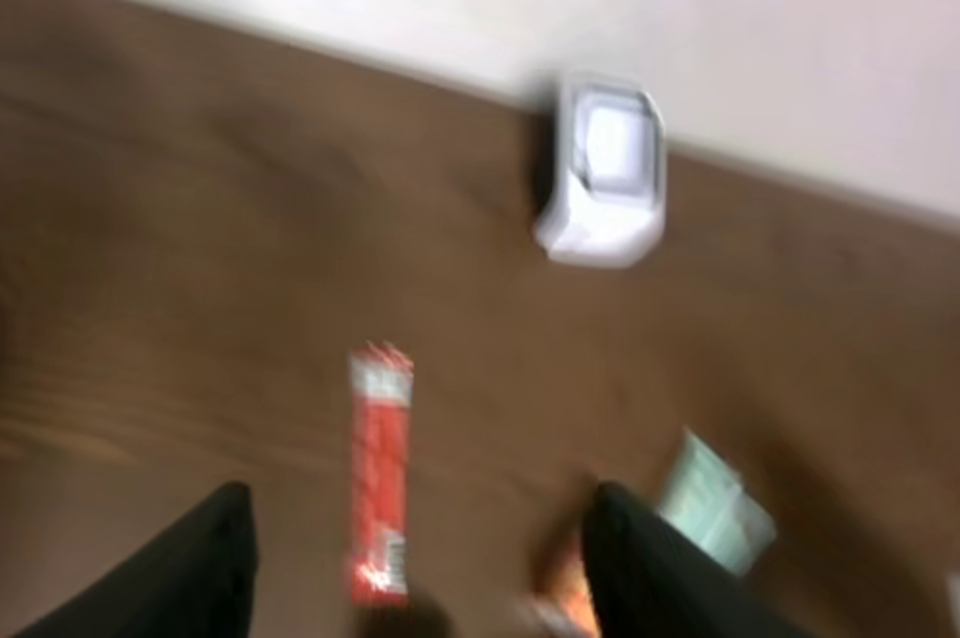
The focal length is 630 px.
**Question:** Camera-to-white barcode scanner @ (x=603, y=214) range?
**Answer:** approximately 48.2 cm

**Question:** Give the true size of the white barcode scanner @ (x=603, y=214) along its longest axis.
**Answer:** approximately 15.1 cm

